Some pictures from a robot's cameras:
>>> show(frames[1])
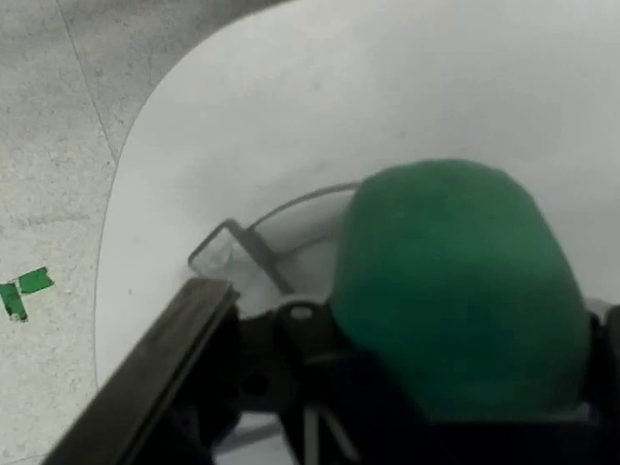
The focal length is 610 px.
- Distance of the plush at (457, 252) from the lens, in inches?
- 5.1 in.
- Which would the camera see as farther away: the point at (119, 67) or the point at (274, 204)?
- The point at (119, 67).
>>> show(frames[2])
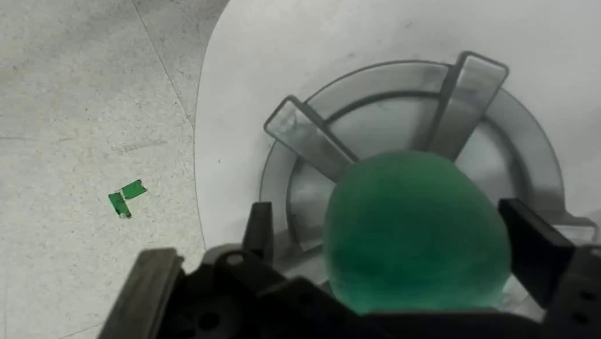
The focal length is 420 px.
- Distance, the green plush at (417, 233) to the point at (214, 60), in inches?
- 5.1 in.
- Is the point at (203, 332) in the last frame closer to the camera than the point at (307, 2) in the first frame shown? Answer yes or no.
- Yes.
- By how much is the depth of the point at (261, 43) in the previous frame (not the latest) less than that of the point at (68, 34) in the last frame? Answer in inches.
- 19.3 in.
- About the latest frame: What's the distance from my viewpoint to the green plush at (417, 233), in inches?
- 5.1 in.
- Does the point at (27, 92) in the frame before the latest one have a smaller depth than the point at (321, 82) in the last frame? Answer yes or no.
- No.
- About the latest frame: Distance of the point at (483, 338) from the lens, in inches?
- 3.4 in.
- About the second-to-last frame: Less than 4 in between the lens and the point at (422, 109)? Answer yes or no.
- No.
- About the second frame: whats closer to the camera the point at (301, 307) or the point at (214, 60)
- The point at (301, 307).
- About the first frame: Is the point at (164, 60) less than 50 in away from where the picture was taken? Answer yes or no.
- Yes.
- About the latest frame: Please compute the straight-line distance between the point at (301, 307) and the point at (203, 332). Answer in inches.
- 1.5 in.
